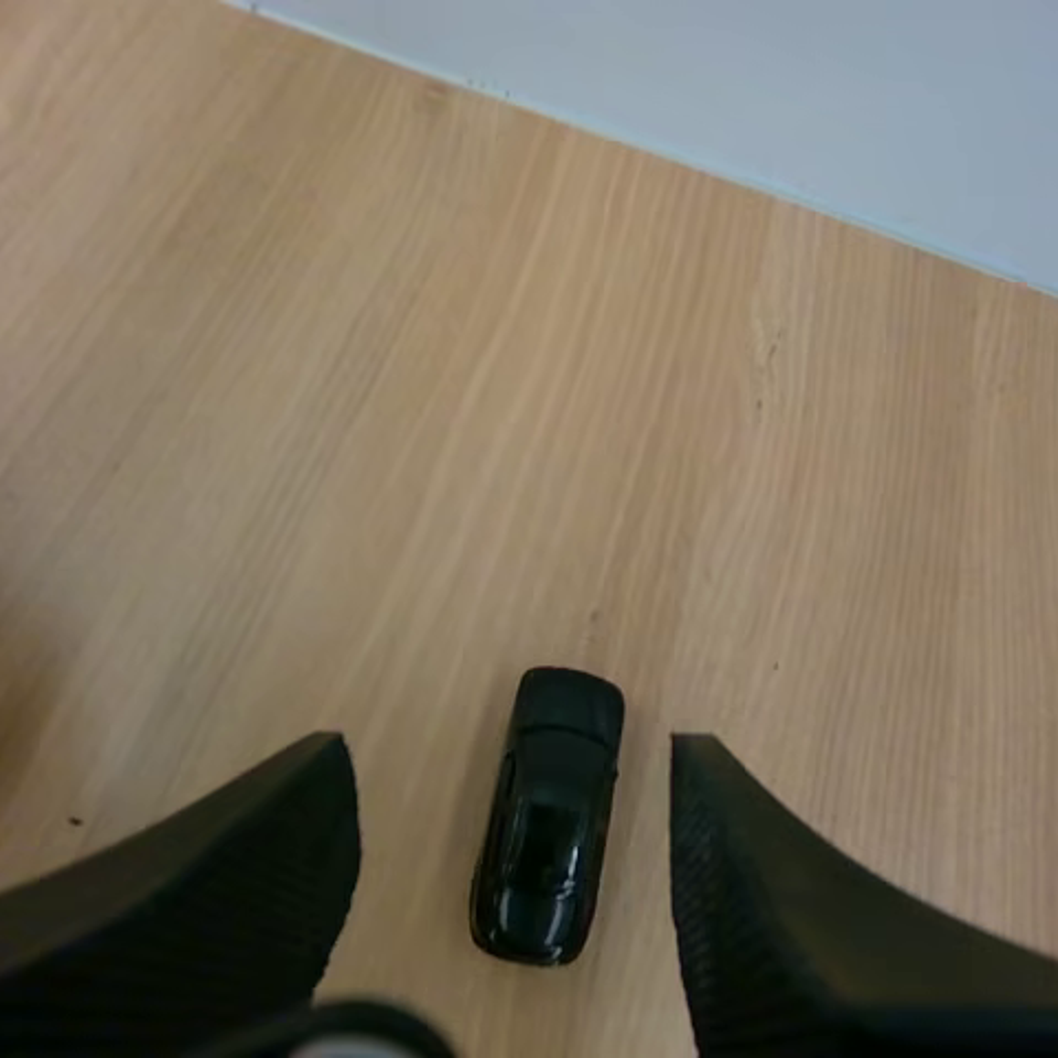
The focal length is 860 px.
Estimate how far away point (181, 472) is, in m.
0.228
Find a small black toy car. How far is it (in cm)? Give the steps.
Location: (545, 818)
Endpoints: (521, 962), (579, 671)
Apparent size = √((579 - 521)² + (962 - 671)²) = 297 px
True size ≈ 6.6 cm
Depth = focal length · true size / apparent size = 860 · 6.6 / 297 = 19.1 cm
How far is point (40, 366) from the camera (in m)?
0.233
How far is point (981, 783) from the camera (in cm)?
23.5
